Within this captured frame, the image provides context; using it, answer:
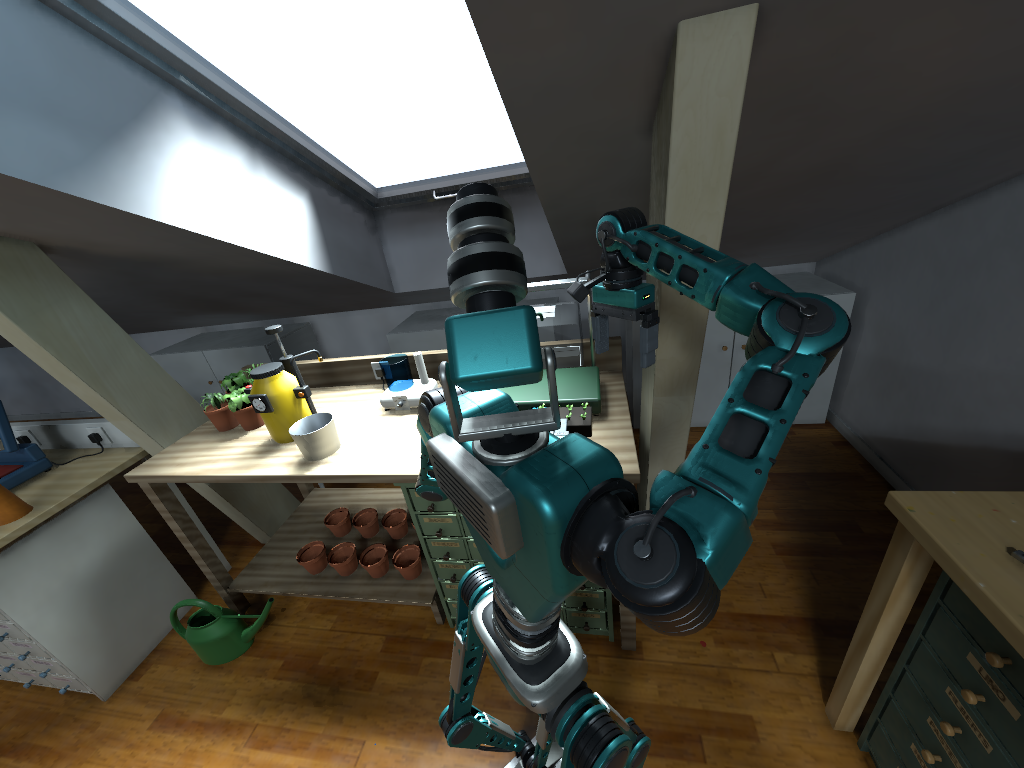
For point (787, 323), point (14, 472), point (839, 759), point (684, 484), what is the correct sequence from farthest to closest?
point (14, 472) > point (839, 759) > point (787, 323) > point (684, 484)

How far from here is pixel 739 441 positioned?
39.0 centimetres

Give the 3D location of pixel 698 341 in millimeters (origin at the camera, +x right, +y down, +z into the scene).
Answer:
(448, -102, 945)

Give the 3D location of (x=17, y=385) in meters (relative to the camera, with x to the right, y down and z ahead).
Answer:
(-5.342, 0.016, 4.247)

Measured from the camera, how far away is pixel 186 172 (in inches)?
49.37

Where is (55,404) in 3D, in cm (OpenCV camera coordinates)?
(-497.7, 22.4, 428.7)

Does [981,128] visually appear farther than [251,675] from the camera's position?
No

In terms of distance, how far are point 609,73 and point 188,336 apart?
13.810ft

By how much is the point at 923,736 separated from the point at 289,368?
202.6 centimetres

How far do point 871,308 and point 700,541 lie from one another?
2373 millimetres

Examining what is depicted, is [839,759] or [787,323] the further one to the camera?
[839,759]

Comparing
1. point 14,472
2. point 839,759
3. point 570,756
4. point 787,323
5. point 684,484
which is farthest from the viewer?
point 14,472

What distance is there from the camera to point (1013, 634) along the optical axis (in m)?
0.58

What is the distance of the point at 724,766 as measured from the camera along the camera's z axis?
3.631 feet

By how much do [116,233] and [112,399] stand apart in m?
0.61

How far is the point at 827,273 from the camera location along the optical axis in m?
2.33

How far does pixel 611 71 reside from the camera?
2.214 ft

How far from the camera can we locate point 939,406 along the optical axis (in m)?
1.61

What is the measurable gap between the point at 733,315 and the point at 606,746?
60.8 cm

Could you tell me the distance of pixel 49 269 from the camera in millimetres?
1297

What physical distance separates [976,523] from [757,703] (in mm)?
895

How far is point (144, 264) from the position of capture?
61.91 inches
